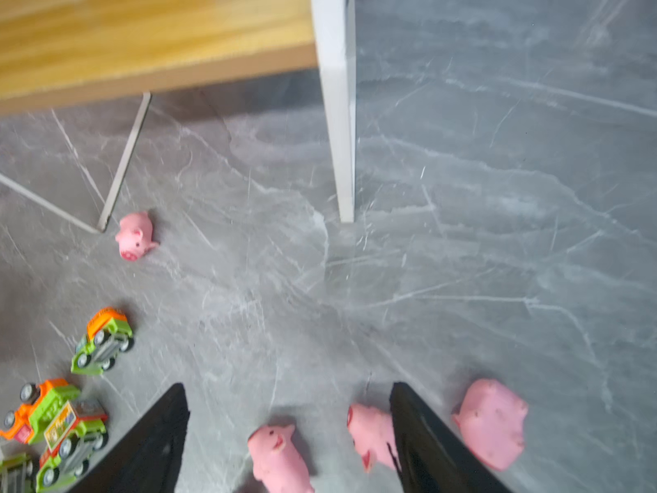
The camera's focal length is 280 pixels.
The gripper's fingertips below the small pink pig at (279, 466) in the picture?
no

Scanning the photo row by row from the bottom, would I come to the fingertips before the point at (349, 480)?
no

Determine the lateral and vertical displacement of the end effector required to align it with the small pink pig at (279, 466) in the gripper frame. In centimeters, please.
0.7 centimeters to the left, 11.3 centimeters down

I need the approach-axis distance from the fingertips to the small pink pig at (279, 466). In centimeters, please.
3.6 centimeters

